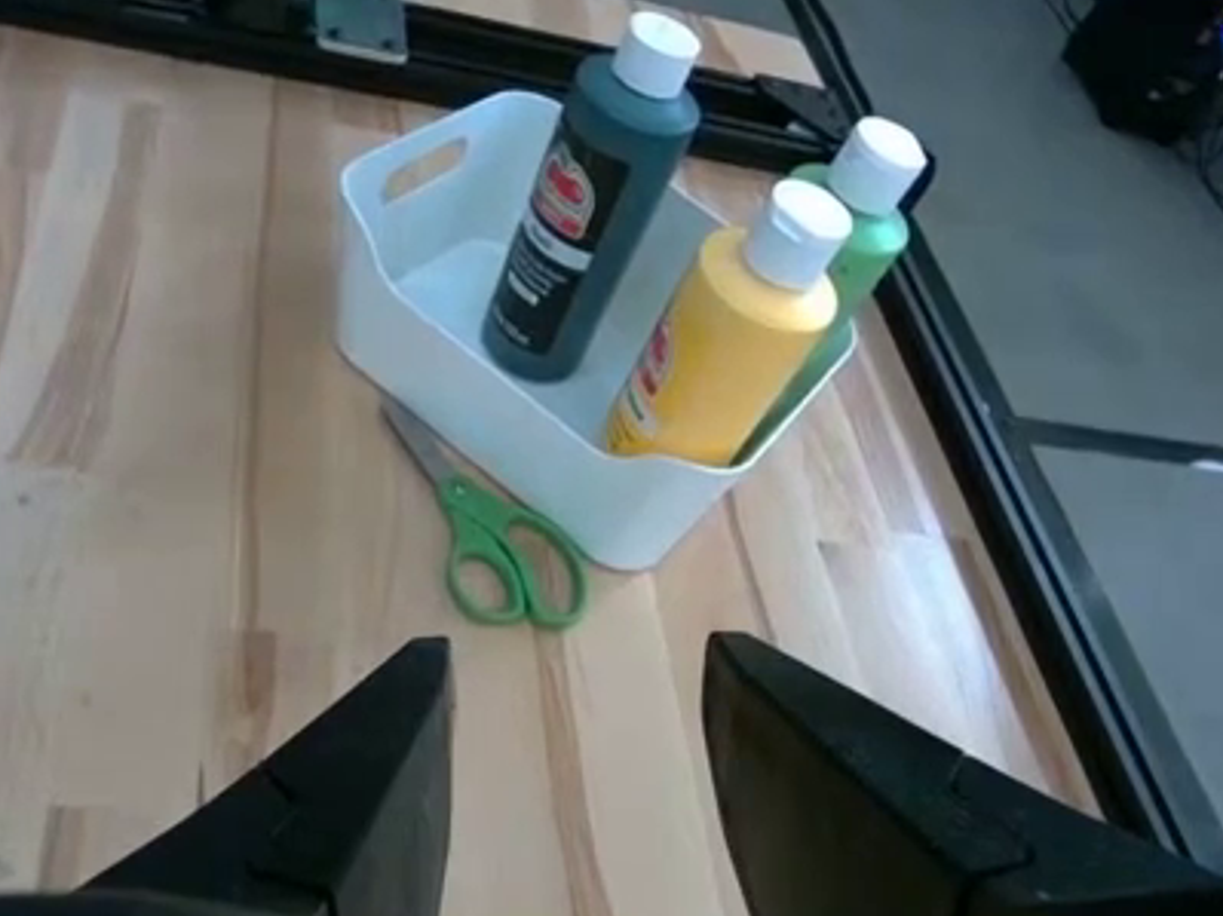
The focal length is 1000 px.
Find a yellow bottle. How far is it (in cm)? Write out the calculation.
Position in the image: (749, 314)
Edge pixels: (670, 455), (821, 188)
Apparent span = √((821 − 670)² + (455 − 188)²) = 307 px
Real span ≈ 10.1 cm
Depth = focal length × real span / apparent span = 1000 × 10.1 / 307 = 32.9 cm
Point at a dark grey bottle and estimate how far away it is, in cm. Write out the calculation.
Position in the image: (626, 124)
Edge pixels: (541, 171), (646, 223)
Apparent span = √((646 − 541)² + (223 − 171)²) = 117 px
Real span ≈ 4.5 cm
Depth = focal length × real span / apparent span = 1000 × 4.5 / 117 = 38.5 cm
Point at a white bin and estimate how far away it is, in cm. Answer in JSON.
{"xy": [424, 249], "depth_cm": 47.2}
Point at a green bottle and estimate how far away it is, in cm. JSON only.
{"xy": [872, 173], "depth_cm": 34.2}
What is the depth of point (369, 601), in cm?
37.5
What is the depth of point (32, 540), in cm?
35.0
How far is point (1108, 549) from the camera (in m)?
1.936
